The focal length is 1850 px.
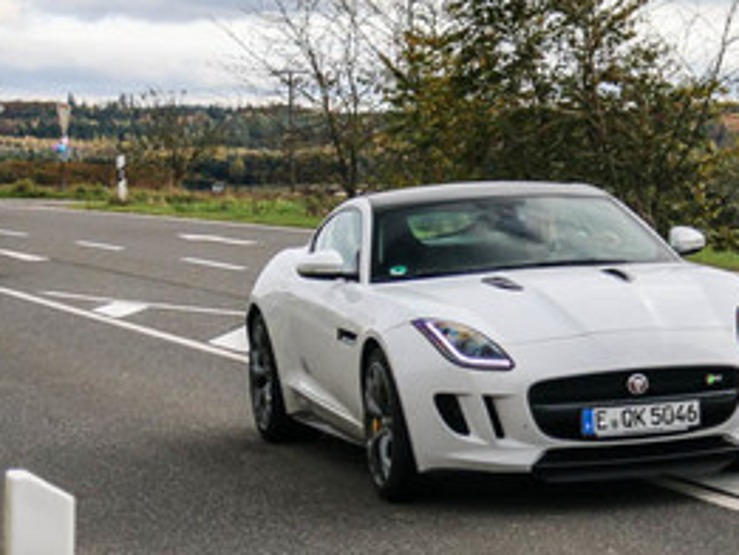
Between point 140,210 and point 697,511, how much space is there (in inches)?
1400

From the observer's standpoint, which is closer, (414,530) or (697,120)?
(414,530)

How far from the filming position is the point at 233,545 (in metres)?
7.40

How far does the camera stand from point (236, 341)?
48.3ft

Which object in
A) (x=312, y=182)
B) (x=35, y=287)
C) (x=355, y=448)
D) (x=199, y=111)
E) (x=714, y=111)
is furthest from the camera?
(x=199, y=111)

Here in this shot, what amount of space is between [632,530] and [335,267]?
2185 mm

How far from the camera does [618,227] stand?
30.0ft

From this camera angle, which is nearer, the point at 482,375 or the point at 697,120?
the point at 482,375

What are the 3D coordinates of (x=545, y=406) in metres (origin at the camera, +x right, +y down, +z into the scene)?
(0.72, 0.53, 7.52)

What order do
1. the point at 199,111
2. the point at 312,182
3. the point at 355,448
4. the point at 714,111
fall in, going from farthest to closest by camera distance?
the point at 199,111 > the point at 312,182 > the point at 714,111 > the point at 355,448

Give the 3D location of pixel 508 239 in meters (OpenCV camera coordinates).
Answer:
(0.67, -0.18, 8.86)

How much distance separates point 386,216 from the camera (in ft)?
29.7

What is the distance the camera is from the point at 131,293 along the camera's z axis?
1935 cm

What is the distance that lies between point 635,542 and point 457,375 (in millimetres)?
1047

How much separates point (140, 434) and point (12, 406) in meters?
1.54

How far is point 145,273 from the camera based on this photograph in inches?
864

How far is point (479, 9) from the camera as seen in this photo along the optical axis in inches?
1046

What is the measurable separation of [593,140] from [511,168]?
4.59 ft

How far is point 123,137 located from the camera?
2372 inches

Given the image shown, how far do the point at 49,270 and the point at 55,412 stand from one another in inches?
474

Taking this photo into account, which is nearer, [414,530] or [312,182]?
[414,530]

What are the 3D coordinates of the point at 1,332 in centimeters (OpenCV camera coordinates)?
(-312, 47, 1590)

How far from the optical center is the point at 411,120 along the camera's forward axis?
94.4 ft
